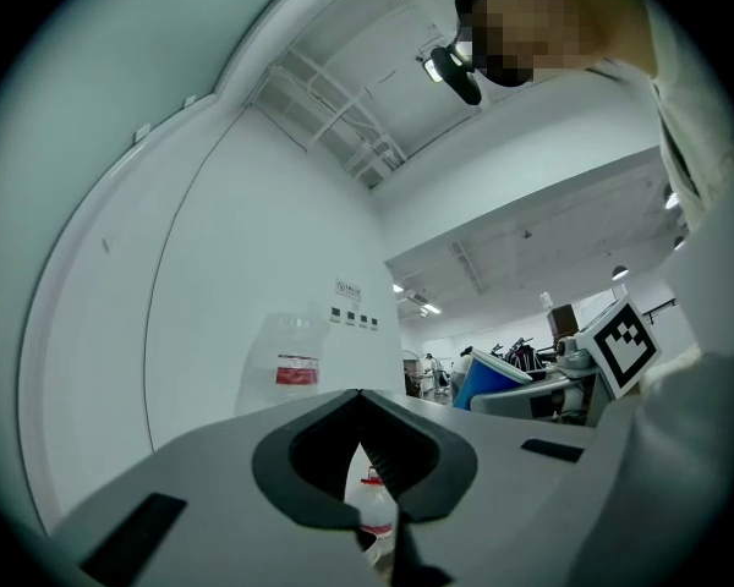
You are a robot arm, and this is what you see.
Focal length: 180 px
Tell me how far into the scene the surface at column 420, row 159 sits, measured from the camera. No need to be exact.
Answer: About 200cm.
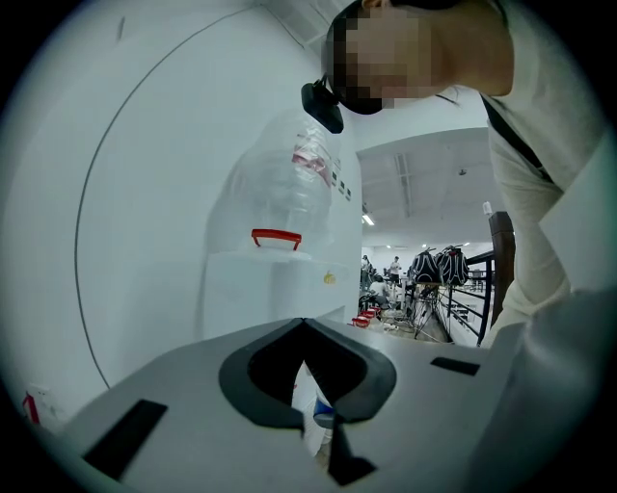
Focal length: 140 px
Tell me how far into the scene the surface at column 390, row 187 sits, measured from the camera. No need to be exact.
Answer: About 393cm.
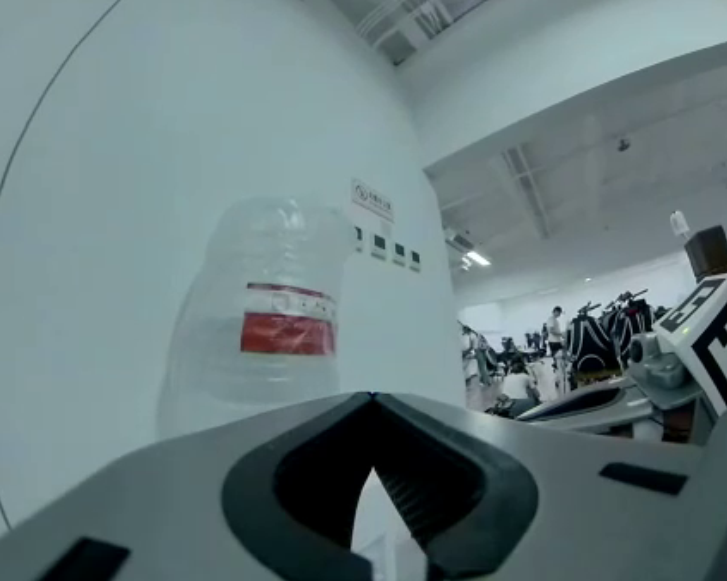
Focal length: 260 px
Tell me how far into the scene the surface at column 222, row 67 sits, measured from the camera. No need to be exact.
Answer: About 60cm.
